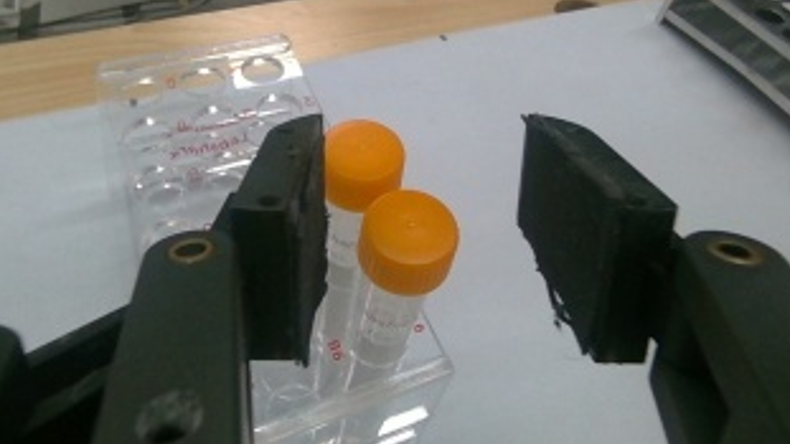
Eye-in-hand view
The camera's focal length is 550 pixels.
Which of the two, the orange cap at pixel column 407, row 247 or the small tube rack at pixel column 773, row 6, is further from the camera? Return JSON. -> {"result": "small tube rack"}
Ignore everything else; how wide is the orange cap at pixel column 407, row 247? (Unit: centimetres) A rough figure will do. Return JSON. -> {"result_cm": 2}
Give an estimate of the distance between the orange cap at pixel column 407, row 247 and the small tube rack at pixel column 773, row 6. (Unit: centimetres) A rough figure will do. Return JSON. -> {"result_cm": 36}
